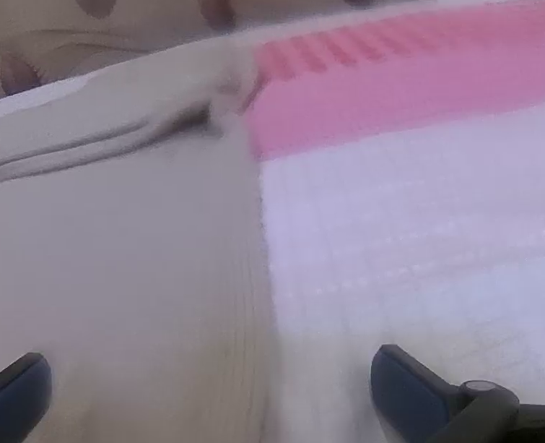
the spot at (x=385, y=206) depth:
9.0 inches
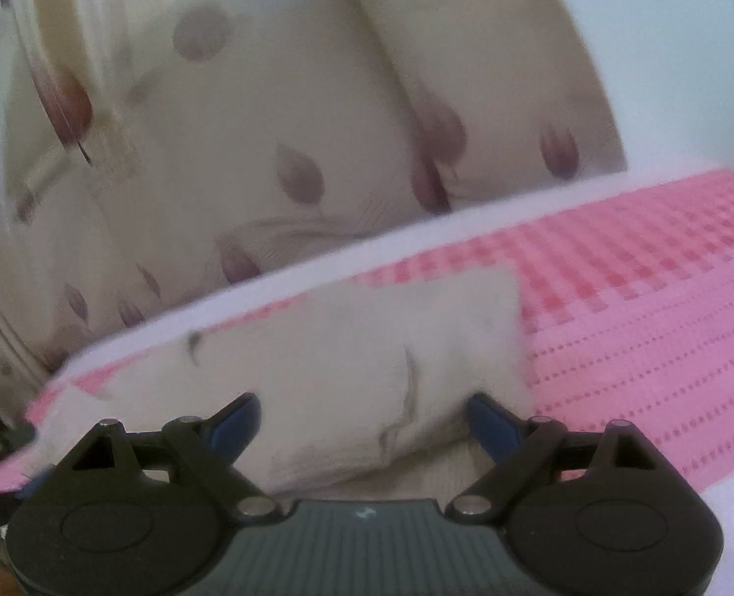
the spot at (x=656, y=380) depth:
5.5 inches
